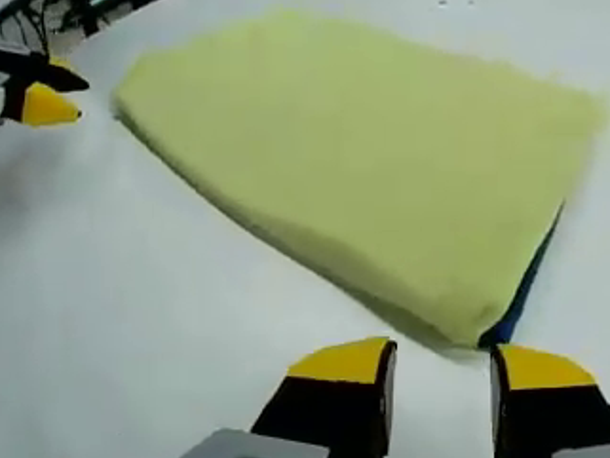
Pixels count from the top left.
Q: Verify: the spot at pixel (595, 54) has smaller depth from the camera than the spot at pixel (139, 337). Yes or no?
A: No.
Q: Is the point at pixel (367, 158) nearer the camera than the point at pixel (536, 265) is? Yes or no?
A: No.
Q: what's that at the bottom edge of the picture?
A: black and yellow gripper fingers
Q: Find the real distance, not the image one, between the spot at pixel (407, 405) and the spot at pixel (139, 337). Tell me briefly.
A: About 5.1 in.
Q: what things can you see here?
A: folded cloth, white surface, gripper fingers
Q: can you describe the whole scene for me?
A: a yellow-green piece of fabric, apparently folded, lies on a white surface with a bit of dark blue showing at its right edge. two black and yellow gripper fingers are near its closest corner, and another black and yellow tip pokes in from the upper left.
